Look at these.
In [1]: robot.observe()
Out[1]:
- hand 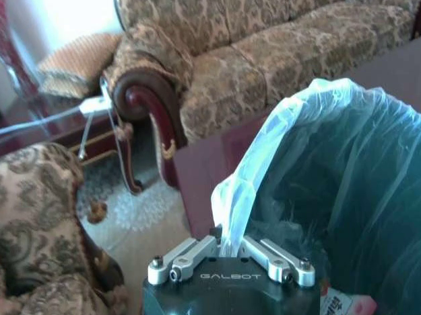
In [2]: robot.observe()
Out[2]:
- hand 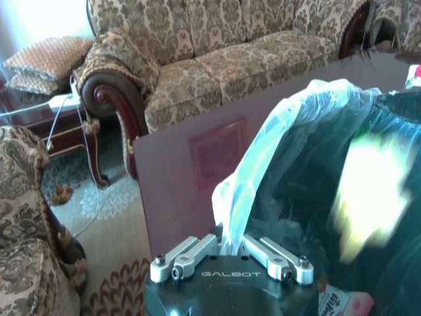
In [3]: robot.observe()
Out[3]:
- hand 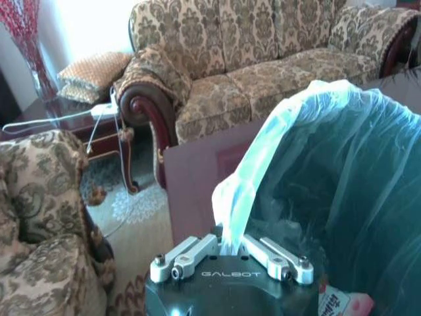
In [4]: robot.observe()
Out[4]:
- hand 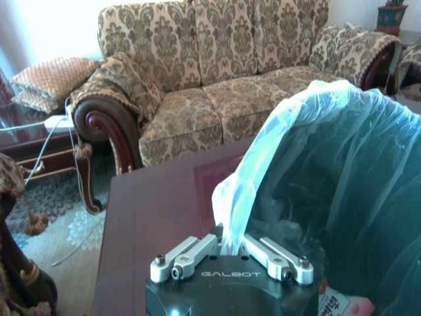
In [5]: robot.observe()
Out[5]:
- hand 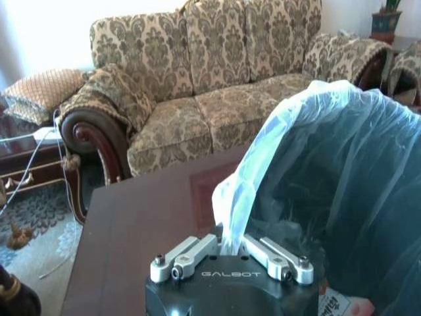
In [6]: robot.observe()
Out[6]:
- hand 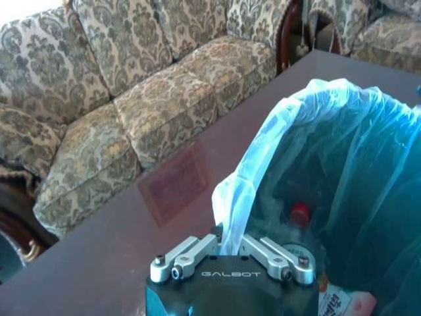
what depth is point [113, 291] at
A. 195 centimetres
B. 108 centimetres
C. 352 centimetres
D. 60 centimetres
D

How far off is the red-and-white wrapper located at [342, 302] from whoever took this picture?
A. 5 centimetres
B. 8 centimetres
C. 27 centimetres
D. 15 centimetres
C

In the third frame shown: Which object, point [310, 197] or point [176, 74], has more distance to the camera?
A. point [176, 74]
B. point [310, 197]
A

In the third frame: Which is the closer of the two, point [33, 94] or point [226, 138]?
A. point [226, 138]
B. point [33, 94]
A

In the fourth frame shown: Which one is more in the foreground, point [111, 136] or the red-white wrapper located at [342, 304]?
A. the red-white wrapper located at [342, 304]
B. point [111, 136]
A

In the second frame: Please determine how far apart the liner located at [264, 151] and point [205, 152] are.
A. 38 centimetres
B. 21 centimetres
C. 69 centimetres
C

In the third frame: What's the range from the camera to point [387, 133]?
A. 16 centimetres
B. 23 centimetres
B

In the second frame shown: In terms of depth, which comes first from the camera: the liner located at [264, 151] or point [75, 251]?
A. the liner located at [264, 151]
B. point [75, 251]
A

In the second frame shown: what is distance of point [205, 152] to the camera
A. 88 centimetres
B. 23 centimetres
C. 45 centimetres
A

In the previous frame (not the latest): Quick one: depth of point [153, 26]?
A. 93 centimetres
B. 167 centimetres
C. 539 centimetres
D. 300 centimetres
B

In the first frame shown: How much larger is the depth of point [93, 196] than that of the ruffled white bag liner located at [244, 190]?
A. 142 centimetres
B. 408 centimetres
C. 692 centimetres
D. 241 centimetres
A

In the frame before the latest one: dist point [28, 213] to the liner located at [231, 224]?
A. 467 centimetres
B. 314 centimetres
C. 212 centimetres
C

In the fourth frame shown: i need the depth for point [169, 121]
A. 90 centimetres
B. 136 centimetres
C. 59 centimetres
B

